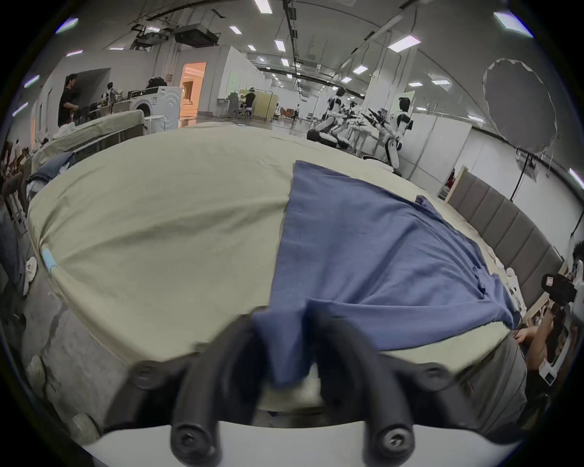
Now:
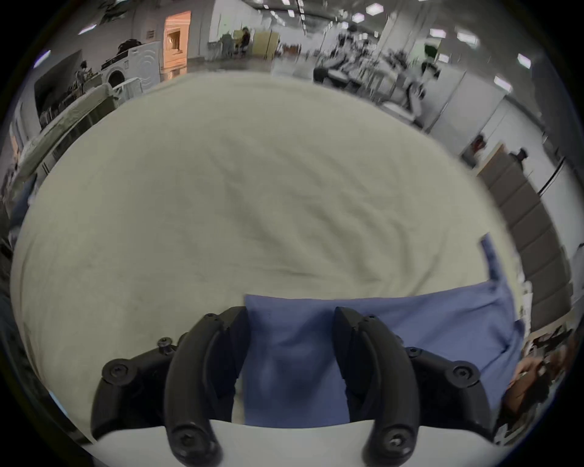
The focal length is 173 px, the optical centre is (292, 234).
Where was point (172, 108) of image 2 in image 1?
[226, 140]
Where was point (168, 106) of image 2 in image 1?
[221, 139]
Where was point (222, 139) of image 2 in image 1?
[266, 157]
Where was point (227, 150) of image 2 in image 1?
[271, 160]
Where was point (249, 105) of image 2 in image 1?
[274, 148]
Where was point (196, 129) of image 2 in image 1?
[250, 151]
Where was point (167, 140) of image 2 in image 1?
[235, 151]
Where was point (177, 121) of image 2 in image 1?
[235, 146]
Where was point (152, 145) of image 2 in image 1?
[226, 151]
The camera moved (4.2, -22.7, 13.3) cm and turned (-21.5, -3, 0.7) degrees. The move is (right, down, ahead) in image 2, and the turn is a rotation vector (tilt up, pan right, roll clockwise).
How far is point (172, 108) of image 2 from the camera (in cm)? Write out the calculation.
Same point in image 1: (226, 140)
Lens distortion: too large to triangulate
Depth ≈ 24.2 cm
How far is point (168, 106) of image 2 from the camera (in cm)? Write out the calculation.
Same point in image 1: (221, 139)
Lens distortion: too large to triangulate
Depth ≈ 24.7 cm
